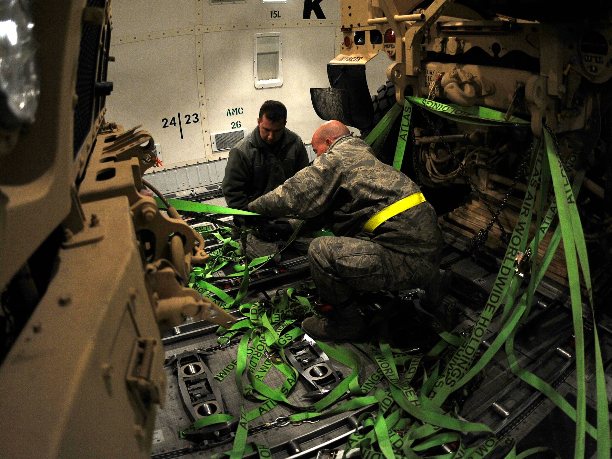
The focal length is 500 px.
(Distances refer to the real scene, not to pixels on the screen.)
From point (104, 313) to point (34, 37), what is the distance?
0.64 m

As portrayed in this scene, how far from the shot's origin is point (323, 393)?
314 cm

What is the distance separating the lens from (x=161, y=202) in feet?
11.7

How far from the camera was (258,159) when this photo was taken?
4.99 metres

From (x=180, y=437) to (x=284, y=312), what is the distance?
1.28 meters

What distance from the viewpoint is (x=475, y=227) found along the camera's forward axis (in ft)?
15.5

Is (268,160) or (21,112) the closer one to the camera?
(21,112)

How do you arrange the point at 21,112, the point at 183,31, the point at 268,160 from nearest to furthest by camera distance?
the point at 21,112
the point at 268,160
the point at 183,31

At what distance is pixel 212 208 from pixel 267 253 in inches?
49.0

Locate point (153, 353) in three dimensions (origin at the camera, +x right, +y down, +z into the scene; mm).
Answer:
(-415, 337, 1367)

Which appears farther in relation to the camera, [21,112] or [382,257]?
[382,257]

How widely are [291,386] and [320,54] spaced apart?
17.3 feet

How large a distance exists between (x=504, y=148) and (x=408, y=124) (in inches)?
31.2

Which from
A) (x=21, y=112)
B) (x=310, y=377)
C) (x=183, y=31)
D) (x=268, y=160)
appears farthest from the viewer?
(x=183, y=31)

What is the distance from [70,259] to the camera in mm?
1320

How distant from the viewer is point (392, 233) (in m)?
3.47

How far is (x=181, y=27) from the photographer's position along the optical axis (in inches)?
233

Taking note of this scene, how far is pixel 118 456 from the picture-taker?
44.6 inches

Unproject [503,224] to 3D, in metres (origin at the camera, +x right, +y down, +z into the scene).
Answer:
(1.79, -0.05, 4.50)

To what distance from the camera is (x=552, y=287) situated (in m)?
3.93

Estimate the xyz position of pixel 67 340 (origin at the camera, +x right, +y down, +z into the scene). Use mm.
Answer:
(-489, 227, 1035)

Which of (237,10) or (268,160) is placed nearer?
(268,160)

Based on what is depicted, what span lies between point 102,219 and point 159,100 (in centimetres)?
494
